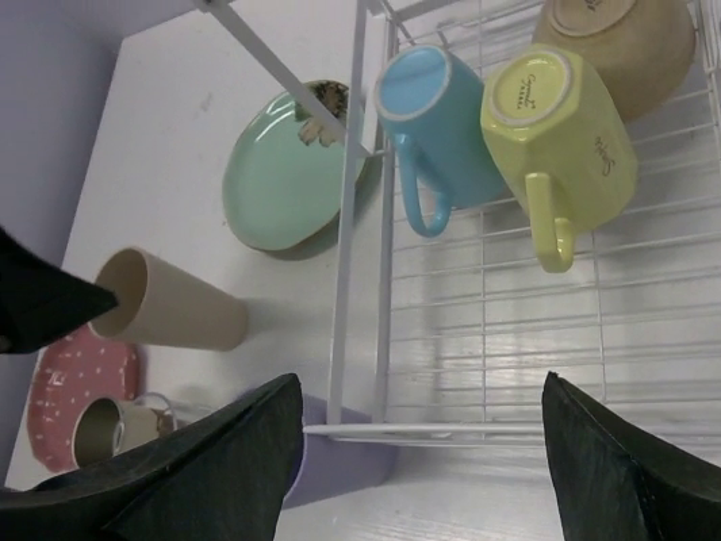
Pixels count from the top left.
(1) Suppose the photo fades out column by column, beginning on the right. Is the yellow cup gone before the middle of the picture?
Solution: yes
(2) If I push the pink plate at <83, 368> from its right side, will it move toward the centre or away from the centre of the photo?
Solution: away from the centre
